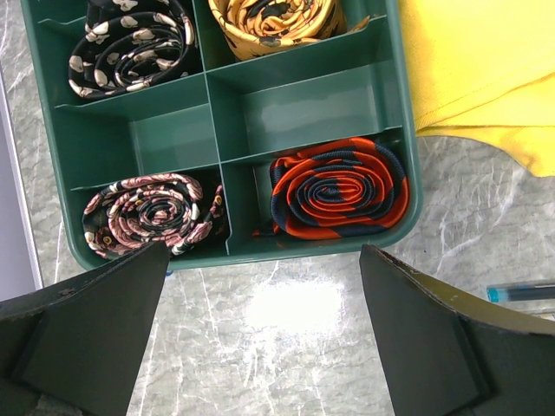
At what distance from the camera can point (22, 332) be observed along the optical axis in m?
0.07

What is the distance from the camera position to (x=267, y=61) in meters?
0.22

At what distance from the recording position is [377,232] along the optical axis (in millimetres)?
196

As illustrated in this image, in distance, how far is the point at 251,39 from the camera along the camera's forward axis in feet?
0.65

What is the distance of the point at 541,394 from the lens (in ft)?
0.17

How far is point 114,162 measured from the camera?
285 mm

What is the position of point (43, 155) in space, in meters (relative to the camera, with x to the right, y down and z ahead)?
(-0.238, -0.056, 0.344)

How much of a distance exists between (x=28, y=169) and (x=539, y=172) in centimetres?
45.3

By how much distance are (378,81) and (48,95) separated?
23.5 cm

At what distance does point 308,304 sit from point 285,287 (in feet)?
0.08

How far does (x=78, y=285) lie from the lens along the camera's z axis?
0.09 m

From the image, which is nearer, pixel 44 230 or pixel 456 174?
pixel 456 174

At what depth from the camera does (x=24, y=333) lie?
2.62 inches

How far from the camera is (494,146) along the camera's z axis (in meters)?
0.24

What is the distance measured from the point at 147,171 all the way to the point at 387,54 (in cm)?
22.3

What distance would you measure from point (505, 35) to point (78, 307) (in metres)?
0.25

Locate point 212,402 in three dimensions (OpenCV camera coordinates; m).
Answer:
(-0.061, 0.184, 0.322)

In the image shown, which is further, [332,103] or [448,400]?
[332,103]

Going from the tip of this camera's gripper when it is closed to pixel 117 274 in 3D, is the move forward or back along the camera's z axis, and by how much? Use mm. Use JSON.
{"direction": "back", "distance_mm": 45}

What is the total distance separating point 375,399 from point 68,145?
31.4cm

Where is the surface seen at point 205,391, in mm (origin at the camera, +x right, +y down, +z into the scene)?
(-67, 174, 323)

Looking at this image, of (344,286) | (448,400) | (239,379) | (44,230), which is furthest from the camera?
(44,230)

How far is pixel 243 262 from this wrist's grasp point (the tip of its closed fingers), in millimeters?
62

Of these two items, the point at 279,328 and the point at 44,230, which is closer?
the point at 279,328

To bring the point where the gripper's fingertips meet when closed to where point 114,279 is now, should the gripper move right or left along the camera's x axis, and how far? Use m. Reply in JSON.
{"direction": "left", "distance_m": 0.043}

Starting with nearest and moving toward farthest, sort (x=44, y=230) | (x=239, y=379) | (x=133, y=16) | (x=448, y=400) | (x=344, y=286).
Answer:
(x=448, y=400) < (x=133, y=16) < (x=344, y=286) < (x=239, y=379) < (x=44, y=230)

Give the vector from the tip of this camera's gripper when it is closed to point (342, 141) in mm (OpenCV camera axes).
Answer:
(43, -57, 43)
